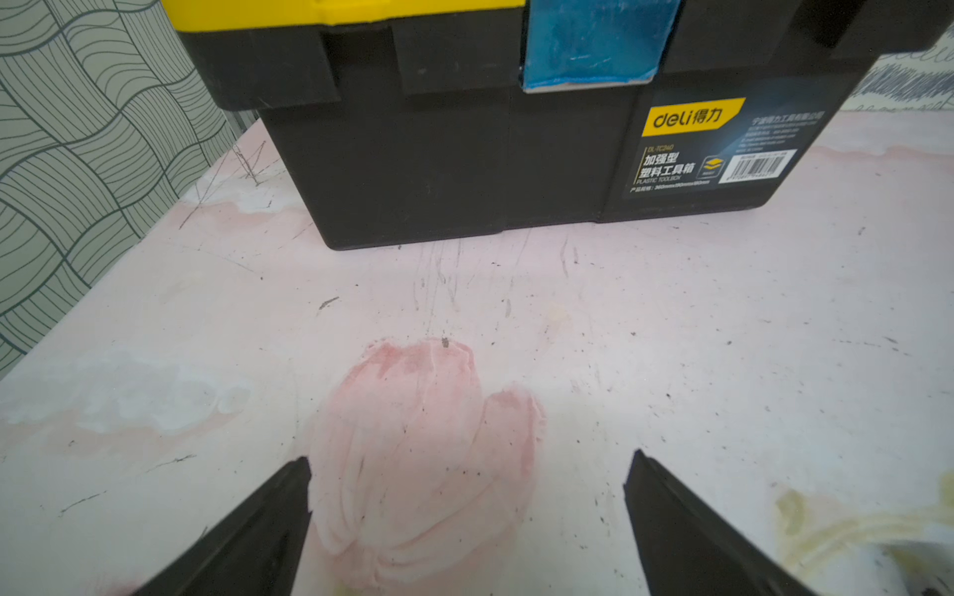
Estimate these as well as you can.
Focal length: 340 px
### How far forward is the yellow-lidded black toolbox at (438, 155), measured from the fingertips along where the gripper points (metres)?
Approx. 0.142 m

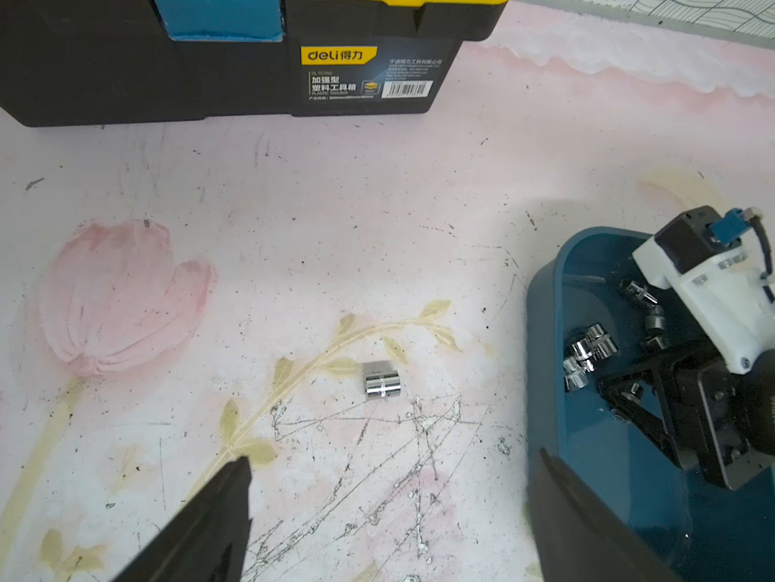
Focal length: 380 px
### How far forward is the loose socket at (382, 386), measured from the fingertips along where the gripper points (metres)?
Approx. 0.148 m

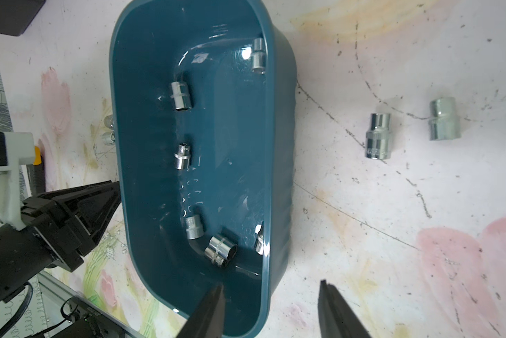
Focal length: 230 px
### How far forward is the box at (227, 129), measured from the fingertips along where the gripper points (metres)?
Approx. 0.162 m

